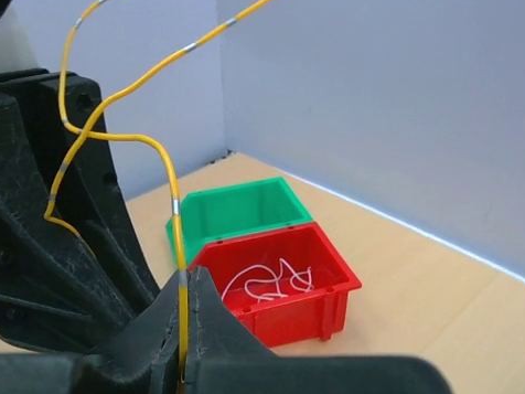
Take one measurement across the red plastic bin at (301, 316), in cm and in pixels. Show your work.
Real span ≈ 14.7 cm
Opposite edges: (244, 236), (334, 332)
Span in pixels = √((334 - 244)² + (332 - 236)²) = 132 px
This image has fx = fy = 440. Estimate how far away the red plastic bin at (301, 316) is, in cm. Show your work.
Distance from the camera = focal length × real span / span in pixels = 440 × 14.7 / 132 = 49.0 cm
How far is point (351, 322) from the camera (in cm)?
50.2
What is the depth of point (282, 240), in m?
0.530
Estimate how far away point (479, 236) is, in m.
0.573
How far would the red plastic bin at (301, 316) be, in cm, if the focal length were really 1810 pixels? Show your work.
Distance from the camera = focal length × real span / span in pixels = 1810 × 14.7 / 132 = 201.6 cm
